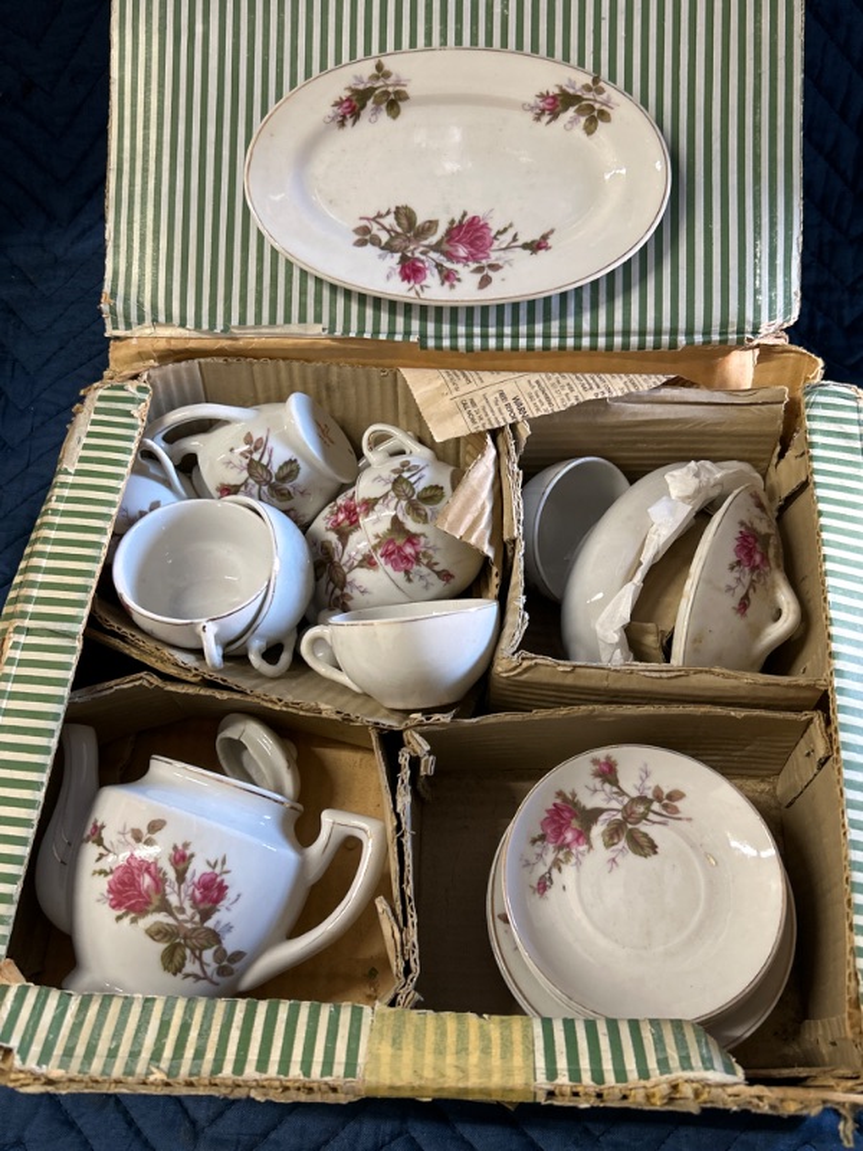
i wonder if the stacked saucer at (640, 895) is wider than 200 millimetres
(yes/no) no
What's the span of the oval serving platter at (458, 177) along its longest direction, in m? 0.169 metres
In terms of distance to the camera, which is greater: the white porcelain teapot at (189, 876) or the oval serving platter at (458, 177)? the oval serving platter
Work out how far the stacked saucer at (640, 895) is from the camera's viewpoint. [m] 0.544 metres
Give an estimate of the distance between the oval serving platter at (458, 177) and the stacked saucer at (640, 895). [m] 0.291 metres
